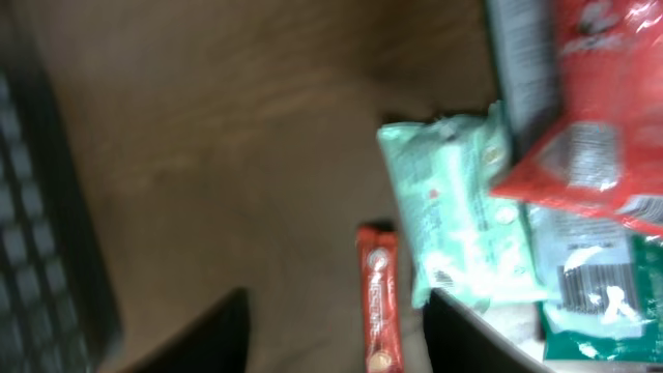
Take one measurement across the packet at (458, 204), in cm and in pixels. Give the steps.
Actual span ~ 12.5 cm
Endpoints: (441, 120), (480, 306)
Span in the image = sqrt((480 - 441)**2 + (306 - 120)**2) = 190 px
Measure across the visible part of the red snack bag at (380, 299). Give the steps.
Actual span ~ 2.5 cm
Endpoints: (362, 300), (395, 299)
Span in the image = sqrt((395 - 362)**2 + (300 - 299)**2) = 33 px
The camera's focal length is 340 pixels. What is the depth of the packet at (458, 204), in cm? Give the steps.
Depth = focal length * actual span / span in the image = 340 * 12.5 / 190 = 22.4 cm
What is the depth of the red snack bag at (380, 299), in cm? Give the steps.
Depth = focal length * actual span / span in the image = 340 * 2.5 / 33 = 25.8 cm
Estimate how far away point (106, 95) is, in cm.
33.3
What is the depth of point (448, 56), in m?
0.227
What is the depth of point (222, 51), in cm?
28.4
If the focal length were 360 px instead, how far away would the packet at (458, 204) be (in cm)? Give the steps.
Depth = focal length * actual span / span in the image = 360 * 12.5 / 190 = 23.7 cm
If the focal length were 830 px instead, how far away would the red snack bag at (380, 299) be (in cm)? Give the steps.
Depth = focal length * actual span / span in the image = 830 * 2.5 / 33 = 62.9 cm
